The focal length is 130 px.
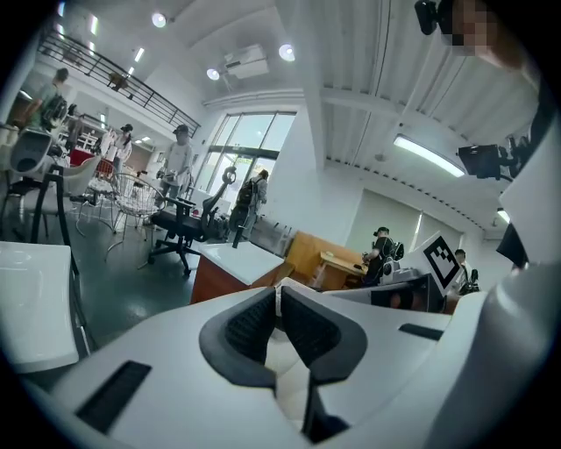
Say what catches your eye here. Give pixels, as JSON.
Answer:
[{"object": "book", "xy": [281, 356]}]

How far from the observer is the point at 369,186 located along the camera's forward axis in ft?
11.067

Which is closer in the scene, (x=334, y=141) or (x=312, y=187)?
(x=334, y=141)

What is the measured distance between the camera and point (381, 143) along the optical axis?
6.878 ft

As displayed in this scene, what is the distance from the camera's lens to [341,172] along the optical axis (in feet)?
11.796

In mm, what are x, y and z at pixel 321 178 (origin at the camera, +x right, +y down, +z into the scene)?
(1153, -1243, 3708)

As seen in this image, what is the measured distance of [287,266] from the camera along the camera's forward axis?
10.773 feet

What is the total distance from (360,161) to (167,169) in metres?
4.333

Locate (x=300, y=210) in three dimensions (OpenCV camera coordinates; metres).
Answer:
(0.521, -0.285, 3.719)

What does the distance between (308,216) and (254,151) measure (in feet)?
10.969

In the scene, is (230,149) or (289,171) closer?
(289,171)

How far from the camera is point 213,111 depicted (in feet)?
17.200

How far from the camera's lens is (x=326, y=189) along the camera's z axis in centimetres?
363.2

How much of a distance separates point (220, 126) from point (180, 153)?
5.262m

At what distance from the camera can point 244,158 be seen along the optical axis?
194.53 inches

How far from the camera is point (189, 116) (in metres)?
4.511

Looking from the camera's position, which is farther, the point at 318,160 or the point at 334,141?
the point at 318,160

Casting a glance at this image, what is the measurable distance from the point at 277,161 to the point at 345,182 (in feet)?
7.317
